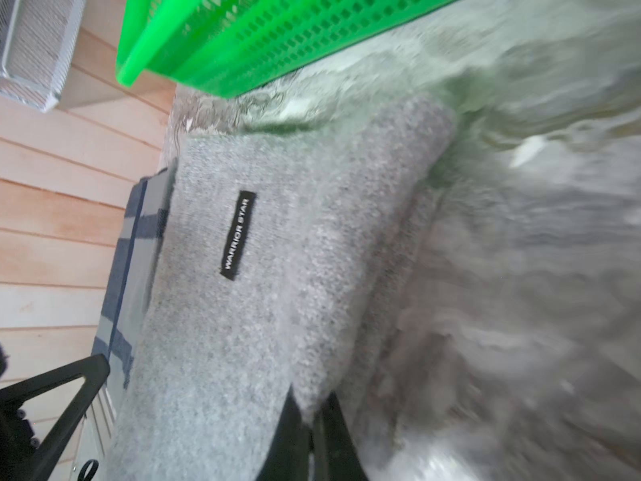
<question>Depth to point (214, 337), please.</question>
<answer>15.0 centimeters</answer>
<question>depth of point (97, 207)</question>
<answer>43.6 centimeters</answer>
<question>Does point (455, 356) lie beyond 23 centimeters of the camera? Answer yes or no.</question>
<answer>No</answer>
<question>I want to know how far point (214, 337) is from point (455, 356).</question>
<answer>12.1 centimeters</answer>
